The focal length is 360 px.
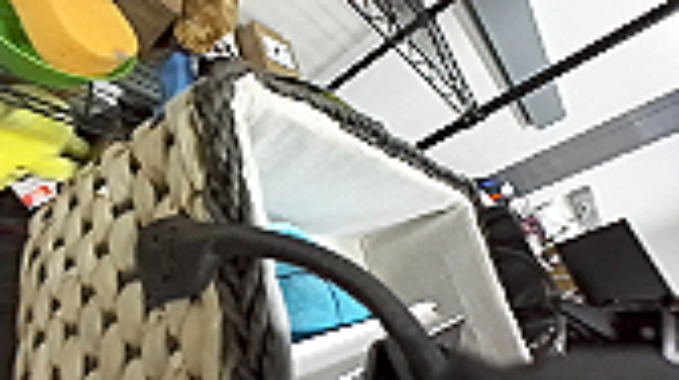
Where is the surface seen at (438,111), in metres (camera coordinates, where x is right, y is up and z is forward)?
(0.386, 0.331, 1.344)

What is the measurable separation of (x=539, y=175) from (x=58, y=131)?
2.127 m

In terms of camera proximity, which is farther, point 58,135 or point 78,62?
point 58,135

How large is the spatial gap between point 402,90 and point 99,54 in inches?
37.03

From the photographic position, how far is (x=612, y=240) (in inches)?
73.44

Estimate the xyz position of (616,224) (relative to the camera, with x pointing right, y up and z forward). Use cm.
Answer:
(145.8, -12.5, 186.2)

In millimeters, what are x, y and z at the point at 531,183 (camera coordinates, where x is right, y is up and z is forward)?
(1130, 93, 2073)

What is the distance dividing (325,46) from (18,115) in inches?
28.42

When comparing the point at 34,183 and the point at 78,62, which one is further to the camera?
the point at 34,183

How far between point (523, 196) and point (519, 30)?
162.9 centimetres

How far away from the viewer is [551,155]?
5.934 ft

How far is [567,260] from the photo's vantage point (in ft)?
6.497

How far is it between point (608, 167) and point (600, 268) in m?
0.568

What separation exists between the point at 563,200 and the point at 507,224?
125.3 centimetres

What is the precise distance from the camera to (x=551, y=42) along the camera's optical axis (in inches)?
33.24

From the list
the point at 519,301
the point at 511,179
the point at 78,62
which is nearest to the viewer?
the point at 78,62

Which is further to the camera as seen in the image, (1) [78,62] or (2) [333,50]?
(2) [333,50]

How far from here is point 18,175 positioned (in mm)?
716

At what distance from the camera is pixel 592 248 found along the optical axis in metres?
1.916

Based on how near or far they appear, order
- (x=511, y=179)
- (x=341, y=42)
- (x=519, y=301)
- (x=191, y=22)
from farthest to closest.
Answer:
(x=511, y=179) > (x=519, y=301) > (x=341, y=42) > (x=191, y=22)

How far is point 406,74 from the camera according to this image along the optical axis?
1.163 meters

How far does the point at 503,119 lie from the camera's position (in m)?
1.483

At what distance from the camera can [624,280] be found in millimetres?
1814
